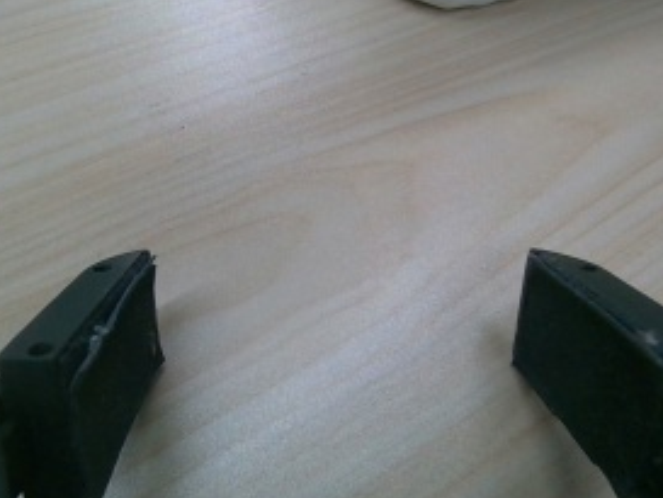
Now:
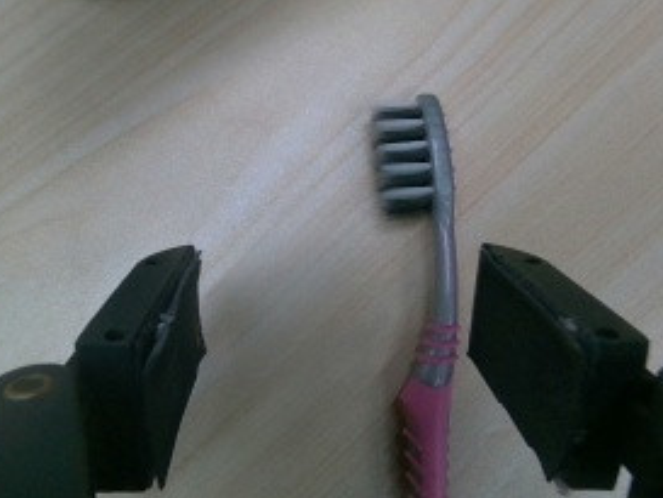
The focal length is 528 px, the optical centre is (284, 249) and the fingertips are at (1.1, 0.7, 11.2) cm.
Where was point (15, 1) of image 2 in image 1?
[366, 8]
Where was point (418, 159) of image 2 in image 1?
out of view
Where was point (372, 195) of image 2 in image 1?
out of view
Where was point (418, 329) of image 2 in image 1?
out of view
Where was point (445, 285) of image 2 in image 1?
out of view
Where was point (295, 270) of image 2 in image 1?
[645, 254]
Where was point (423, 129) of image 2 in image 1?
out of view
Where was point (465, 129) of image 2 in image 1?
out of view
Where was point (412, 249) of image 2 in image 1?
out of view
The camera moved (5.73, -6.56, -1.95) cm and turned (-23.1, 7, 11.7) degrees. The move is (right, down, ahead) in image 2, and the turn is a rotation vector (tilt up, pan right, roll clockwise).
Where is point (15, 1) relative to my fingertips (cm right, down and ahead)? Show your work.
Same point in image 1: (366, 8)
Lens distortion: small
Without the rotation = (366, 8) rotated by (23.1, -7, -11.7) degrees = (223, -336)
Shift in y = -336 - 1 = -337 px
Pixels from centre = -336 - 249 = -585 px
Depth = (focal length · move down - pixels from centre · move ahead) / shift = (528 · (-6.56) - (-585) · (-1.95)) / (-337) = (-3463.68 - 1140.75) / (-337) = -4604.43 / (-337) = 13.7 cm
Right of the camera = (x - centre x) · depth / focal length = (15 - 284) · 13.7 / 528 = -7.0 cm
Down from the camera = (y - centre y) · depth / focal length = (1 - 249) · 13.7 / 528 = -6.4 cm
Offset = (right, down, depth) - fingertips = (-7.0, -6.4, 13.7) - (1.1, 0.7, 11.2) = (-8.1, -7.1, 2.5) cm
Between the fingers? no
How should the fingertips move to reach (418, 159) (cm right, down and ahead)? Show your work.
Same point in image 1: out of view, so can't triangulate
Estimated depth ≈ 12.7 cm
Right of the camera = (x - centre x) · depth / focal length = (418 - 284) · 12.7 / 528 = 3.2 cm
Down from the camera = (y - centre y) · depth / focal length = (159 - 249) · 12.7 / 528 = -2.2 cm
Offset = (right, down, depth) - fingertips = (3.2, -2.2, 12.7) - (1.1, 0.7, 11.2) = (2.1, -2.9, 1.5) cm
Between the fingers? no
